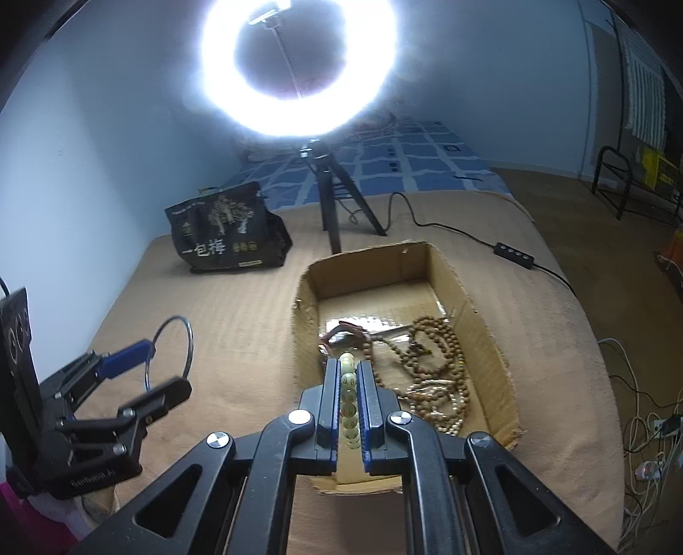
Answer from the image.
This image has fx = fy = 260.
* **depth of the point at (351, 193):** 0.398 m
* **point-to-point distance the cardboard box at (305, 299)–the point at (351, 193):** 0.198 m
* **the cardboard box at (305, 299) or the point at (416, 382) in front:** The point at (416, 382)
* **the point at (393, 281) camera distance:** 0.357 m
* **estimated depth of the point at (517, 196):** 1.093 m
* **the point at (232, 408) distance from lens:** 0.277 m
